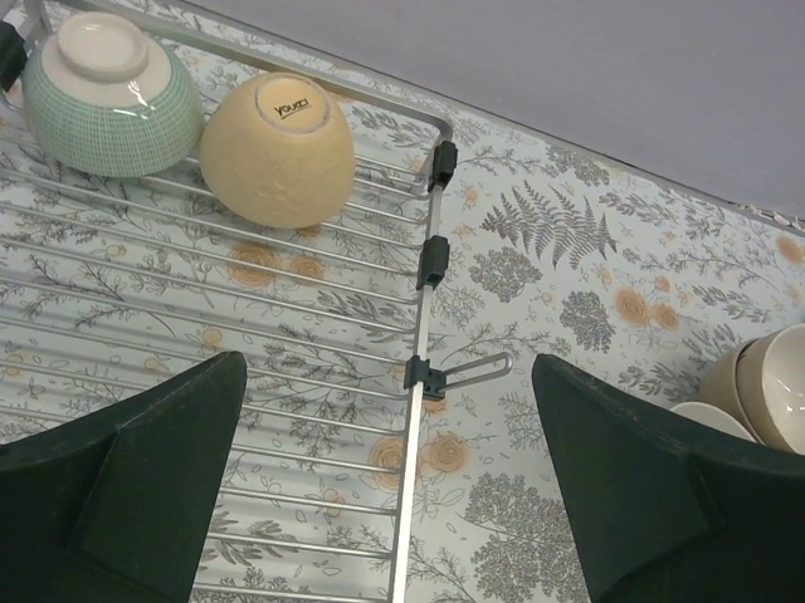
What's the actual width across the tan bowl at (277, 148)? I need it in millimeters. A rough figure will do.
102mm

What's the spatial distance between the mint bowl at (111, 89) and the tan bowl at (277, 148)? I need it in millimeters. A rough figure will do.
105mm

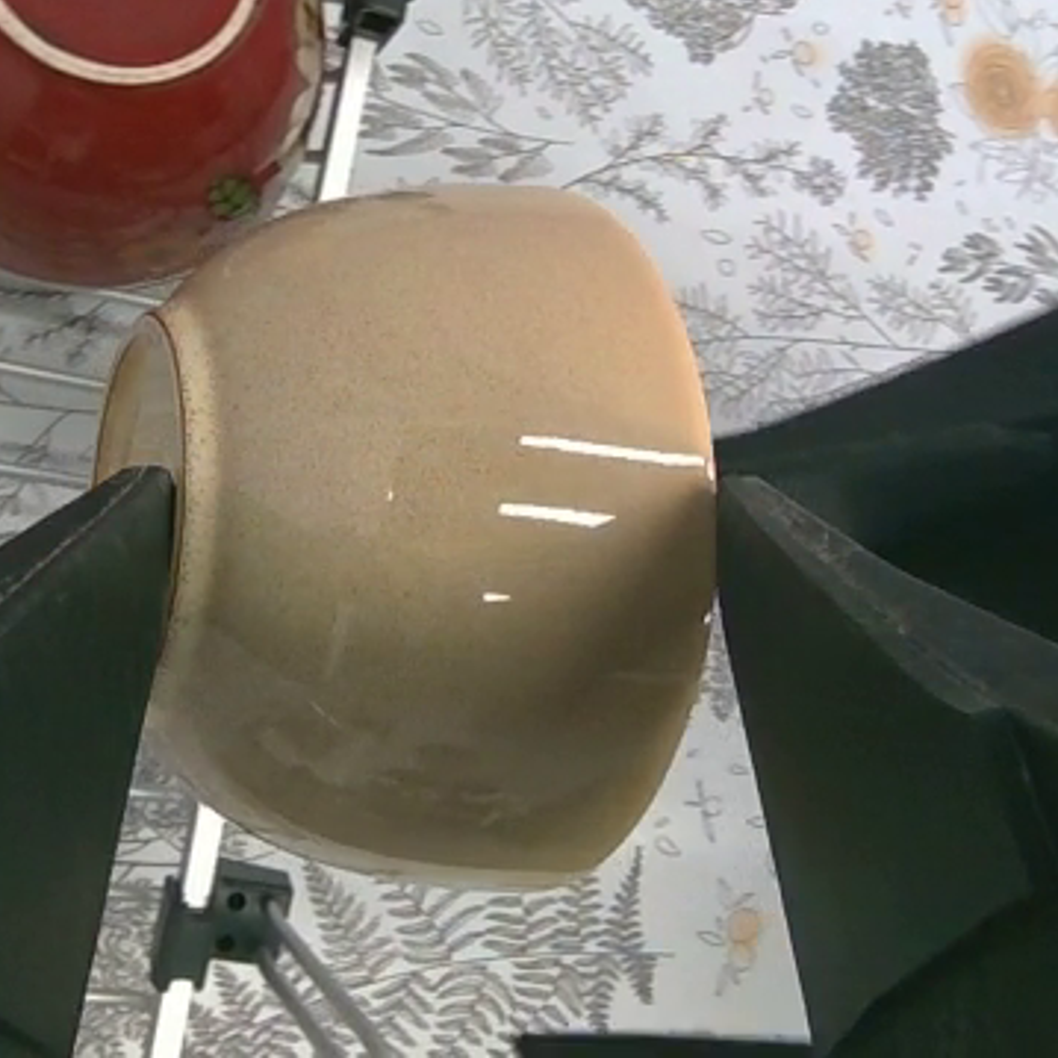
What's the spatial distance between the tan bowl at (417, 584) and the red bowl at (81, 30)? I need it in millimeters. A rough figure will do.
144mm

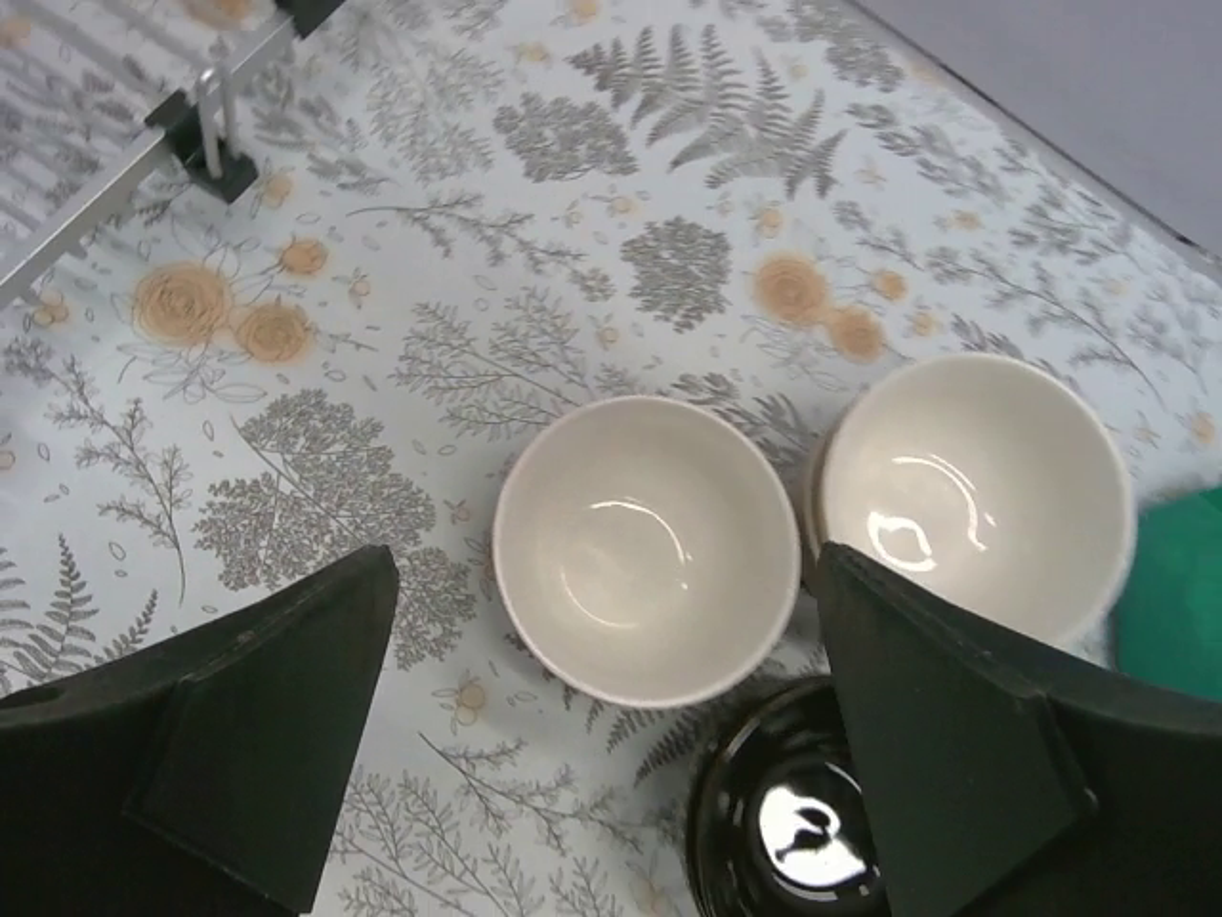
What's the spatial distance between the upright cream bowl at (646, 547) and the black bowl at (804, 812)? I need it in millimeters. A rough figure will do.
125mm

